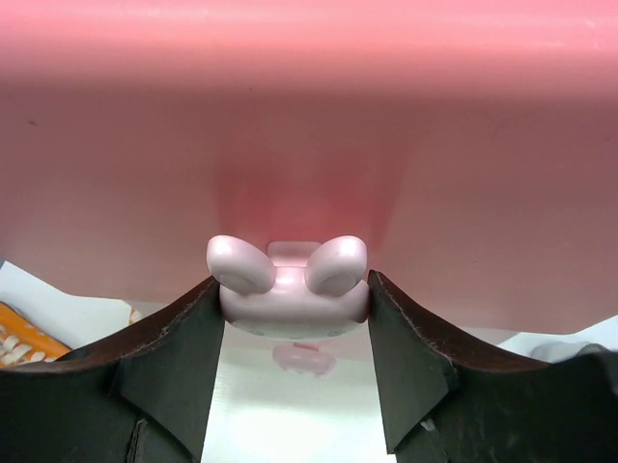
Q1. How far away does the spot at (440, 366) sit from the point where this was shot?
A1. 6.4cm

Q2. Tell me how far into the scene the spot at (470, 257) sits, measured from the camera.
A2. 14.0cm

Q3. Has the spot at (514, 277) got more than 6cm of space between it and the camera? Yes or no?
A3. Yes

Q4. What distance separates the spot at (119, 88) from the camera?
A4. 8.6cm

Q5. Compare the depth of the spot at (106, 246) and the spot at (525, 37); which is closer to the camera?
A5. The spot at (525, 37)

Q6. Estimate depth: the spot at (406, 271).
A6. 15.2cm

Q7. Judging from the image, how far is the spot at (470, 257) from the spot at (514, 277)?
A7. 2.7cm

